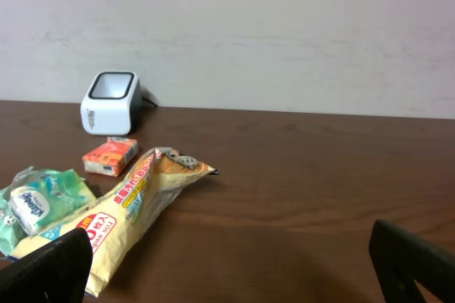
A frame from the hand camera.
Treating the image as a 2D array with row 0 at the bottom, is the teal packet at pixel (45, 200) in a lower-numbered row than the white barcode scanner?
Answer: yes
I want a half-size crop that includes the white barcode scanner. Which half do I discard, left or right?
Answer: right
If the gripper needs to retreat from the teal packet at pixel (45, 200), does it go right or left from the camera's viewpoint?
Answer: right
